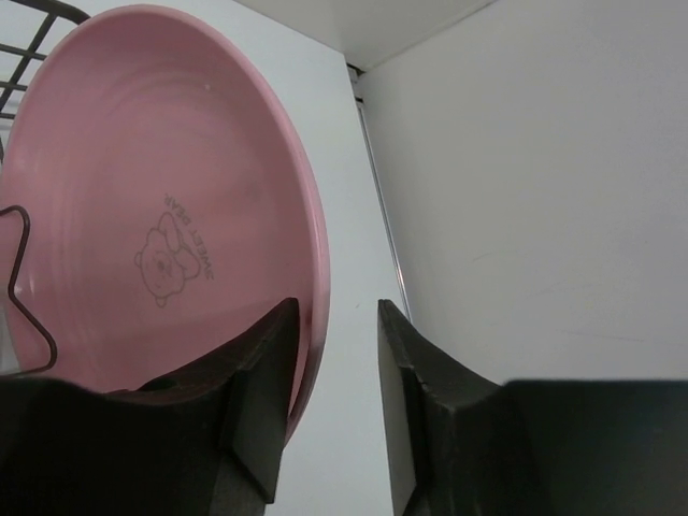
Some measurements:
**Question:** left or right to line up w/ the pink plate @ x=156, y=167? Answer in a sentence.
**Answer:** To center on the pink plate @ x=156, y=167, the arm must translate left.

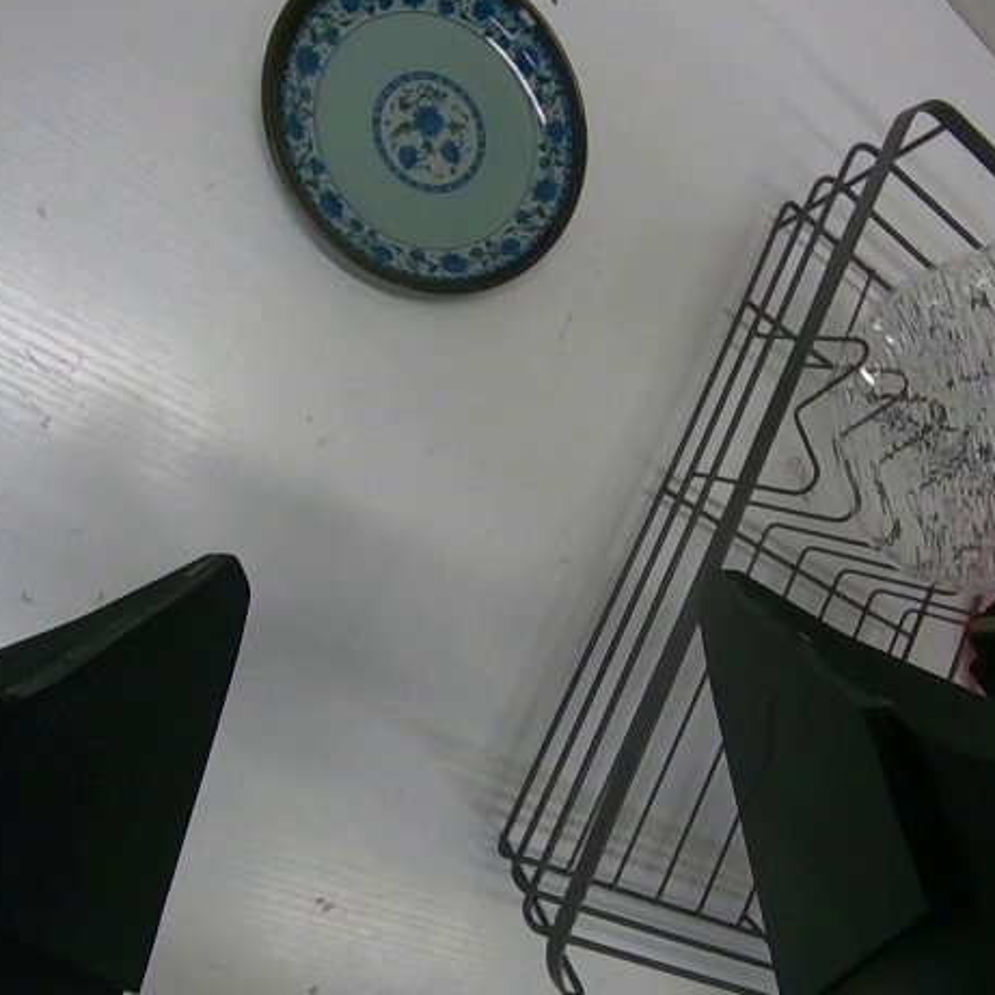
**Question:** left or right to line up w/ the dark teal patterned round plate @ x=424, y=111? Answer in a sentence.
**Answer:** To center on the dark teal patterned round plate @ x=424, y=111, the arm must translate left.

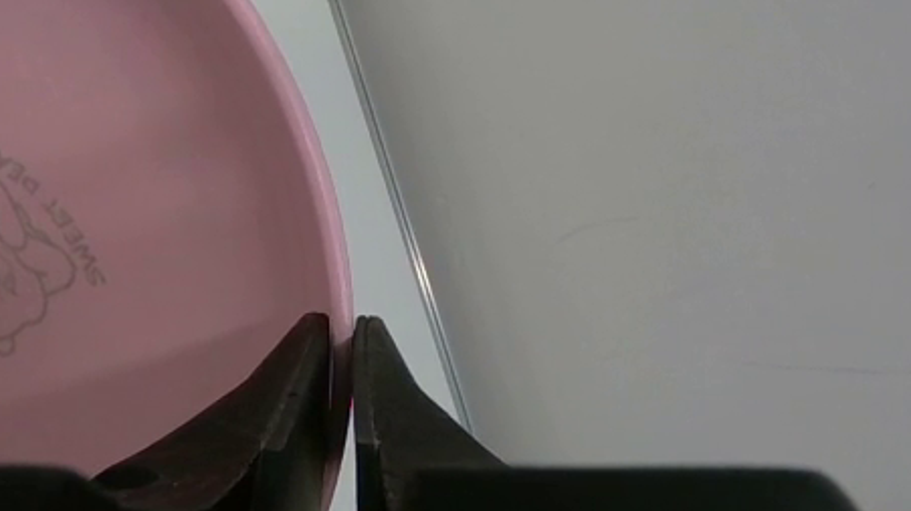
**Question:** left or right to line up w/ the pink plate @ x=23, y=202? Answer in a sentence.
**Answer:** To center on the pink plate @ x=23, y=202, the arm must translate left.

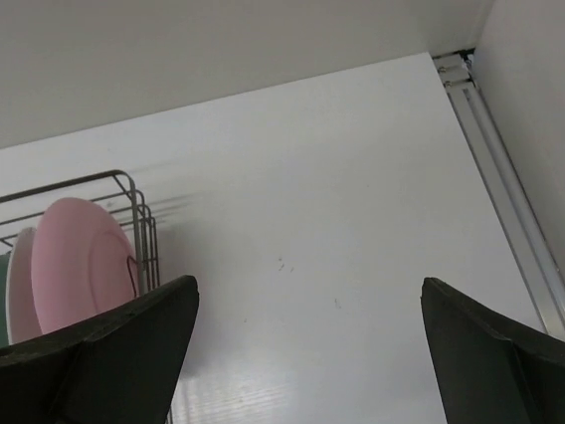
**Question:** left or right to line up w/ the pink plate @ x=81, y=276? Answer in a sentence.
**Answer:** To center on the pink plate @ x=81, y=276, the arm must translate left.

